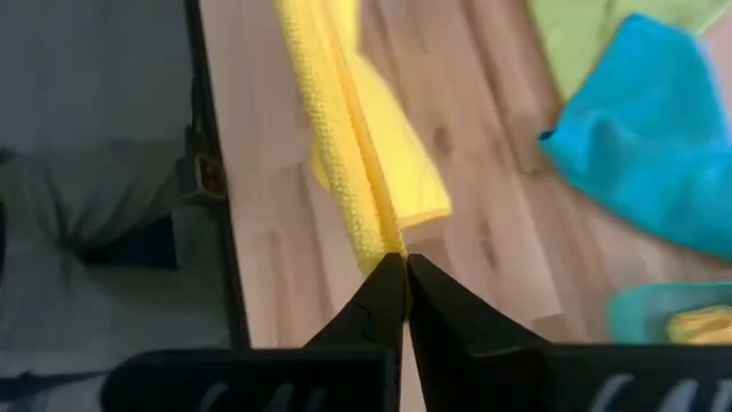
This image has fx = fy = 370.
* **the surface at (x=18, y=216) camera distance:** 22.9 inches
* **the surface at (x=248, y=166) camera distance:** 16.8 inches
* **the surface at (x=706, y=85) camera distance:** 14.5 inches
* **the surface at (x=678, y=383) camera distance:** 1.4 inches
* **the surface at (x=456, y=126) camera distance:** 16.1 inches
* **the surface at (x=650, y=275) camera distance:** 14.3 inches
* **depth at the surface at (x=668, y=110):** 14.6 inches
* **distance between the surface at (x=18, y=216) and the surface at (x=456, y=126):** 26.9 inches
